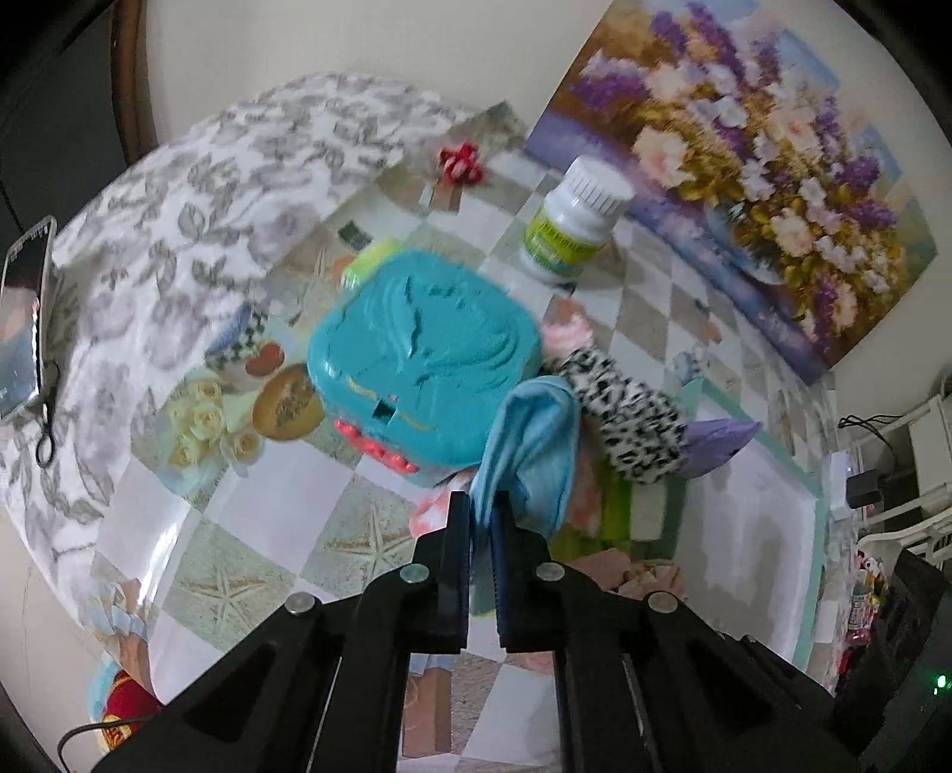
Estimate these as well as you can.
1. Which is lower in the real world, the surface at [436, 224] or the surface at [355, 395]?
It's the surface at [436, 224].
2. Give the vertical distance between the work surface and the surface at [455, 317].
Its height is 3.4 in.
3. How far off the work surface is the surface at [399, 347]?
It's 3.4 in up.
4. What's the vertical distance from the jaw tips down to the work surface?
The drop is 2.8 in.
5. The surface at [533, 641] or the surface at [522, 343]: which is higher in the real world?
The surface at [533, 641] is higher.
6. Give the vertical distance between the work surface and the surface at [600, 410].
Its height is 3.0 in.
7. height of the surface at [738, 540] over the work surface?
It's 0.0 in up.
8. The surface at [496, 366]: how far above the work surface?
Its height is 3.4 in.
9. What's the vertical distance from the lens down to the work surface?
It's 7.8 in up.
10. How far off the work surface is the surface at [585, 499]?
Its height is 2.1 in.
